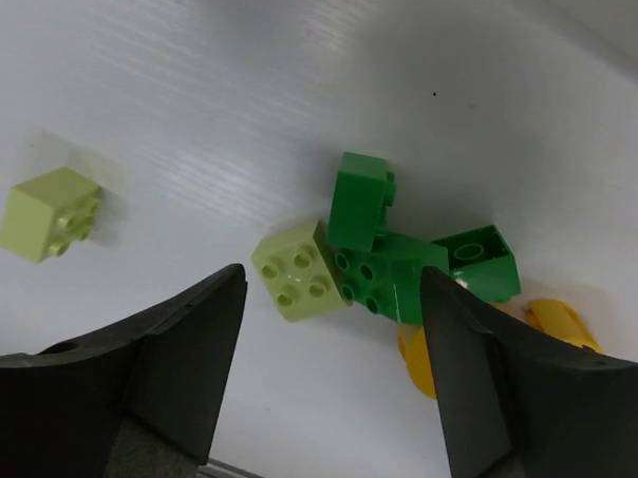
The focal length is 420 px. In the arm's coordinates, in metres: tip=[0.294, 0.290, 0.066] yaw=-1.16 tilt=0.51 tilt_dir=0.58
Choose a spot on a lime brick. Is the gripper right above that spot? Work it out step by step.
Lime brick: at (301, 270)
Spot straight below the gripper: (338, 250)
Offset right in the picture ≈ -0.018 m
Offset up in the picture ≈ -0.015 m
Picture right, in the arm's axes = (cos(yaw), sin(yaw)) = (cos(-1.16), sin(-1.16)) = (0.399, -0.917)
Picture up, in the arm's axes = (-sin(yaw), cos(yaw)) = (0.917, 0.399)
Move = offset right × picture right + offset up × picture up = -0.018 × (0.399, -0.917) + (-0.015) × (0.917, 0.399) = (-0.021, 0.011) m
Target = tip + move = (0.294, 0.290) + (-0.021, 0.011) = (0.273, 0.301) m
Distance to move = √((-0.021)² + 0.011²) = 0.024 m
Lined up (within 0.02 m)? 0.024 ≥ 0.02, so no
